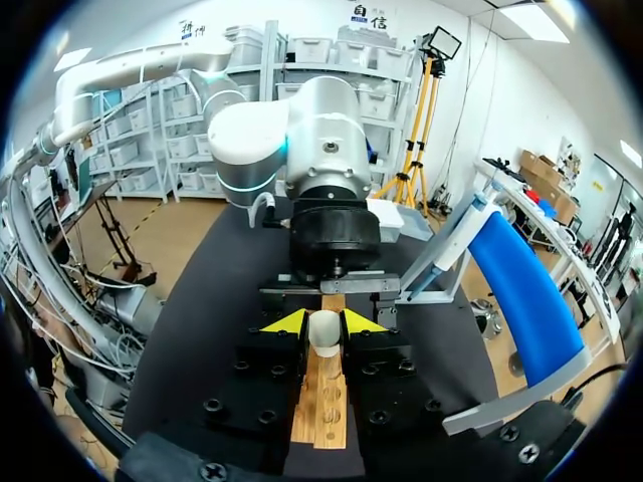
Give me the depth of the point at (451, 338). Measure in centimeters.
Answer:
Maybe 33.9 centimeters.
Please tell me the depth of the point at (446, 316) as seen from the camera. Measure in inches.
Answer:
Maybe 15.1 inches.
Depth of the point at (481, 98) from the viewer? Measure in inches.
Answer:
Maybe 63.6 inches.
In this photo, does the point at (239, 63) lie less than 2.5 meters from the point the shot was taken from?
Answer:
yes
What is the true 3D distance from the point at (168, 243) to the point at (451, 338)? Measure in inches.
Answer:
My estimate is 80.6 inches.
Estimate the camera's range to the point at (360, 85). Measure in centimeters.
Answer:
Around 130.7 centimeters.
